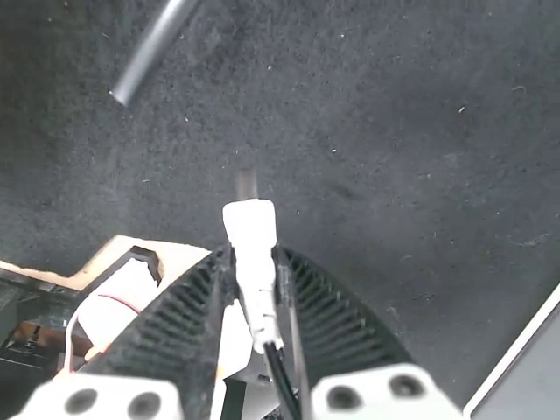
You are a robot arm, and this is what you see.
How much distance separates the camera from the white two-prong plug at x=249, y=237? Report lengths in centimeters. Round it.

12 cm.

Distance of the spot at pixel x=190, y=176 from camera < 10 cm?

No.

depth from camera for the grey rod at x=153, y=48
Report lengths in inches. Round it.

7 in.

